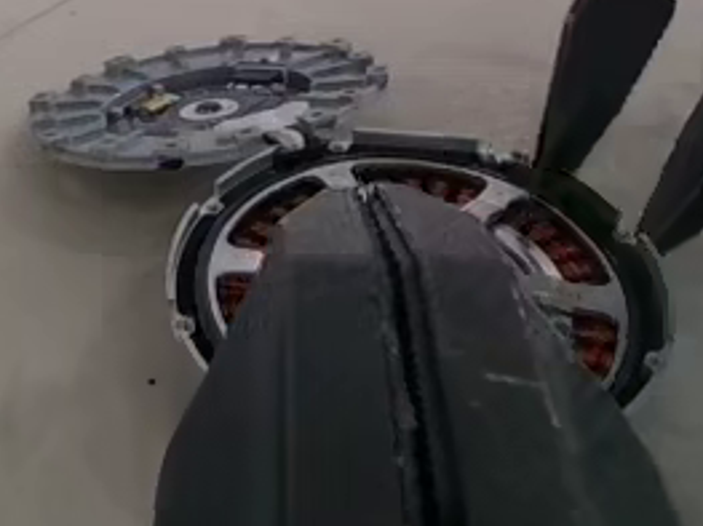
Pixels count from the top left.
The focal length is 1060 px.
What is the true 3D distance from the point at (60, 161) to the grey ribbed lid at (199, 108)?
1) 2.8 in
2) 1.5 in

2

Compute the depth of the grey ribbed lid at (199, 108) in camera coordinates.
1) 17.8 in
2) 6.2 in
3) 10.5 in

3

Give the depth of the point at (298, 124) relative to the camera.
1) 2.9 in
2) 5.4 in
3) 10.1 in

3

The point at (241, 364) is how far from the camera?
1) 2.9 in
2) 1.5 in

1

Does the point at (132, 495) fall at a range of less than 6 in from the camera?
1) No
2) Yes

1

